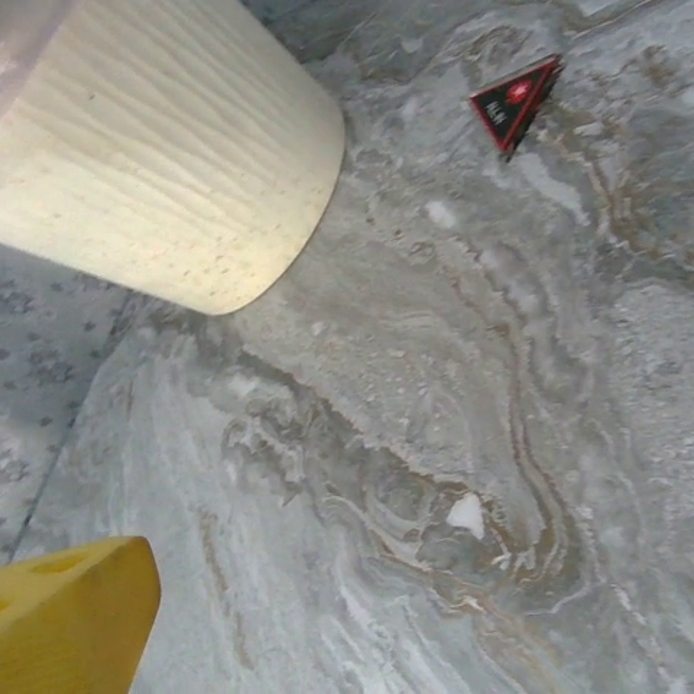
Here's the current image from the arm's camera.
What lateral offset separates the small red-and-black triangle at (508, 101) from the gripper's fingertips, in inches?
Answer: 1.8 inches right or so.
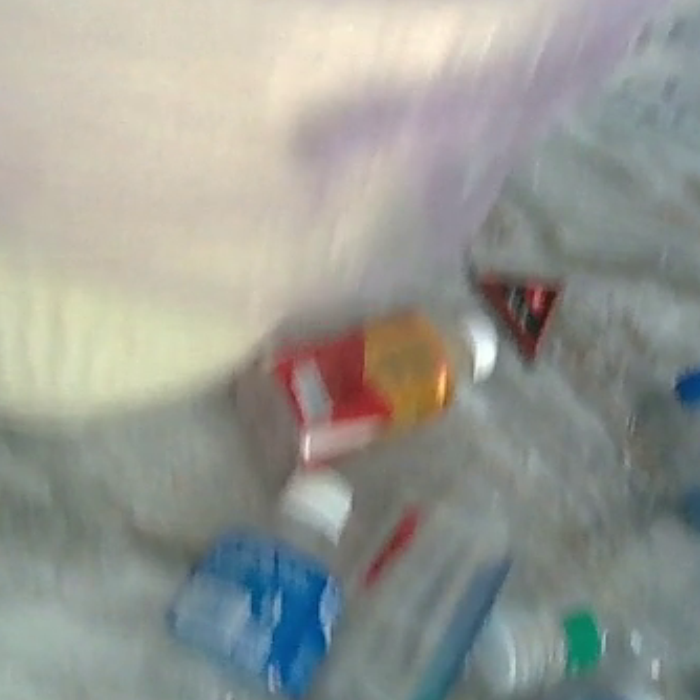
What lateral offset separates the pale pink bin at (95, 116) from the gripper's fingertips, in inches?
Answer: 2.0 inches left or so.
